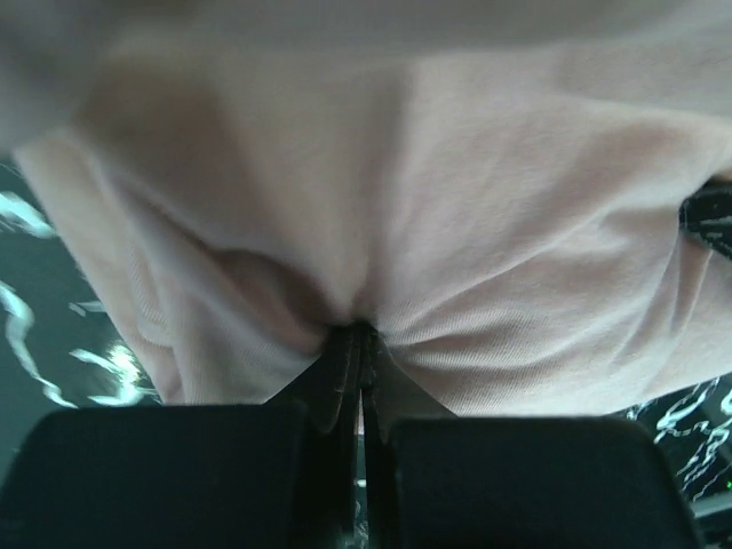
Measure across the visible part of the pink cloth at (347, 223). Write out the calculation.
Actual span: about 16.9 cm
Edges: (59, 231), (676, 216)
Span in pixels = sqrt((676 - 59)^2 + (231 - 216)^2) = 617 px
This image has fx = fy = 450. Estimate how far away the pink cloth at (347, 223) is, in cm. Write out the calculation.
Depth = focal length * actual span / span in pixels = 450 * 16.9 / 617 = 12.3 cm
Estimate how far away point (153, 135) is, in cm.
9.5
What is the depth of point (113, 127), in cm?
9.2
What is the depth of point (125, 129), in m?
0.093
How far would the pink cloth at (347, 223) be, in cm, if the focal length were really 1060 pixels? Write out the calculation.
Depth = focal length * actual span / span in pixels = 1060 * 16.9 / 617 = 29.0 cm
